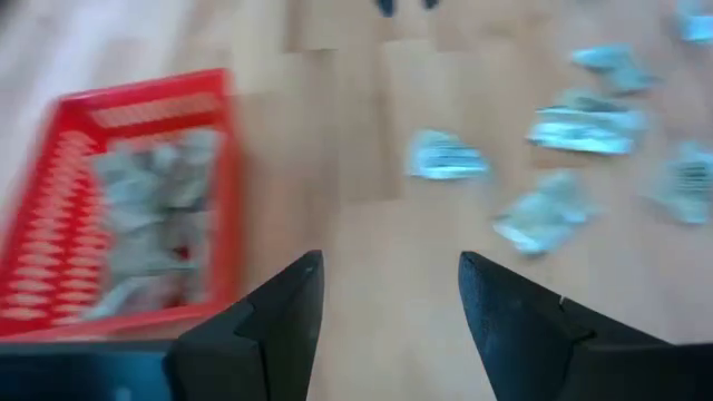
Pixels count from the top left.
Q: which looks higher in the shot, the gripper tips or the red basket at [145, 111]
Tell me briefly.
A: In the shot, the red basket at [145, 111] appears higher than the gripper tips.
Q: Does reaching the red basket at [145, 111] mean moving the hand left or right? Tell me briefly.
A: Left, as far as I can tell.
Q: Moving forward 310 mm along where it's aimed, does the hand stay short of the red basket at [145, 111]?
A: no
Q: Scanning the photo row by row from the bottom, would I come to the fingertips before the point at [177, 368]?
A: No.
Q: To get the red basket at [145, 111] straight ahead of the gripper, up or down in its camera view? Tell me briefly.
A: Up, toward the red basket at [145, 111].
